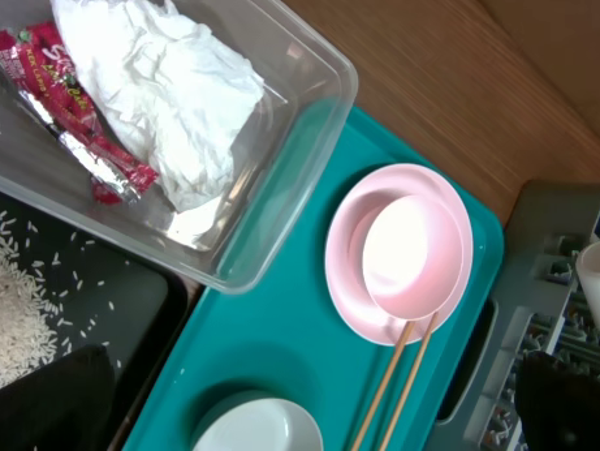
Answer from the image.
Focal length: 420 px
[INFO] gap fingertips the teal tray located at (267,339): 315mm
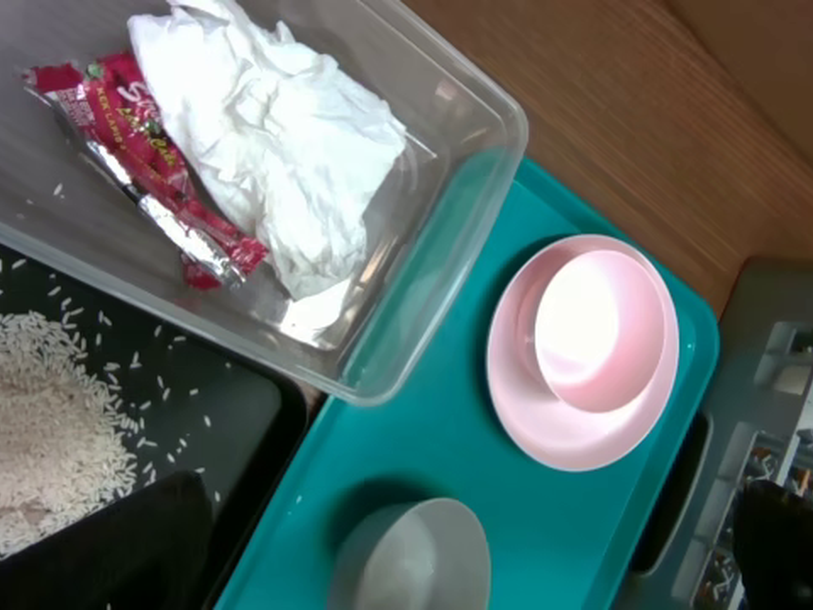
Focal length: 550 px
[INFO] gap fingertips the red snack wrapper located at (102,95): 292mm
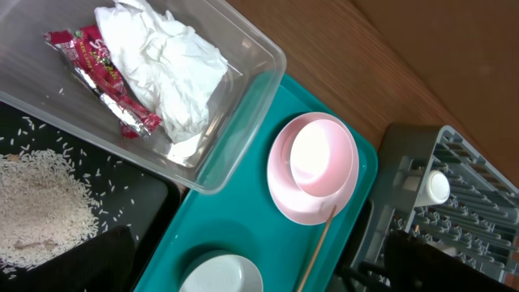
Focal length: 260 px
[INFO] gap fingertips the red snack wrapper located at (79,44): 292mm
